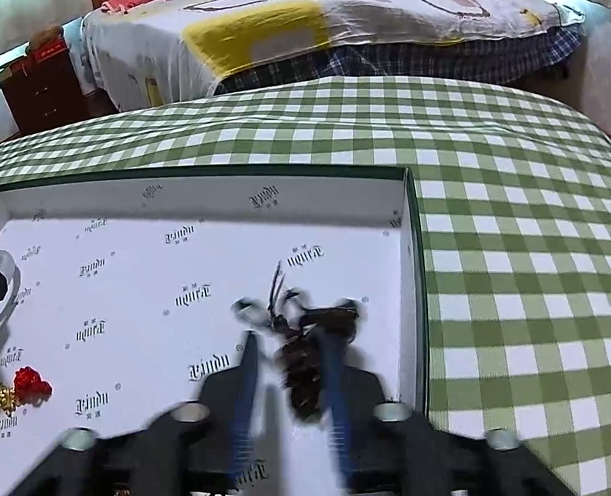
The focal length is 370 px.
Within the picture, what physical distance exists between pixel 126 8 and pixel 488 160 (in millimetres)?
1978

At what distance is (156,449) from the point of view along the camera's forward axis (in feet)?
0.203

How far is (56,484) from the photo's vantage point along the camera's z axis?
0.048 m

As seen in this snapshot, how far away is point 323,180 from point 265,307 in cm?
7.0

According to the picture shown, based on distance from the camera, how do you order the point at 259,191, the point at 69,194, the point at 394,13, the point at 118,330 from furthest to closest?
1. the point at 394,13
2. the point at 69,194
3. the point at 259,191
4. the point at 118,330

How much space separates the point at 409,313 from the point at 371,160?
0.127 meters

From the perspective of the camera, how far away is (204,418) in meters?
0.073

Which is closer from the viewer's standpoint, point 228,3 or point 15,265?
point 15,265

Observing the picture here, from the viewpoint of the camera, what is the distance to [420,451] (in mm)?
63

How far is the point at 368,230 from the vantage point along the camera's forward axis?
19.2 centimetres

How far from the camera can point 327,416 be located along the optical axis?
4.99 inches

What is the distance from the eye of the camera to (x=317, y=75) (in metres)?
0.521

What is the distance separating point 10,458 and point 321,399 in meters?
0.153

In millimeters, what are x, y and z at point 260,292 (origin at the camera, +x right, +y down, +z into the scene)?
(-21, 21, 170)

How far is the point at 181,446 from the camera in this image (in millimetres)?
65

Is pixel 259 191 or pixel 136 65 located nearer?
pixel 259 191

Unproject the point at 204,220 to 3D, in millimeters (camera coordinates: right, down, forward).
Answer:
(-59, -16, 211)
